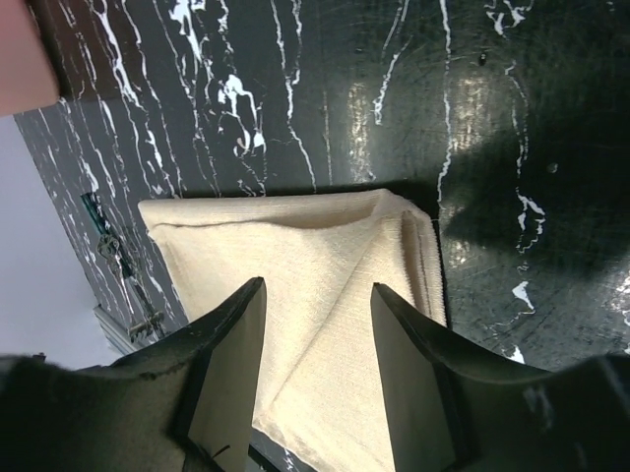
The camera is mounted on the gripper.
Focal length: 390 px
Query: How far is the surface at (215,206) from me, looking through this camera? No need to be exact. Reply in plain English.
Result: Somewhere near 25 centimetres.
Query: Determine the distance from the surface at (378,323) to the surface at (61,154). No need to be exact. Reply in plain English.
Result: Around 49 centimetres.
Query: closer to camera: the surface at (61,154) or the surface at (378,323)? Reply in plain English.
Result: The surface at (378,323), I think.
Query: Please tell me the depth of the surface at (520,79) as seen from the camera. No need to be exact. Reply in plain English.
Result: 12 centimetres or so.
Query: Of the surface at (443,276) and the surface at (338,280), which sits deeper in the scene? Reply in plain English.
Result: The surface at (338,280), by depth.
Query: Judging from the image, how far is the surface at (443,276) from the surface at (338,280)? No need to be exact. Reply in plain English.
Result: ~5 centimetres
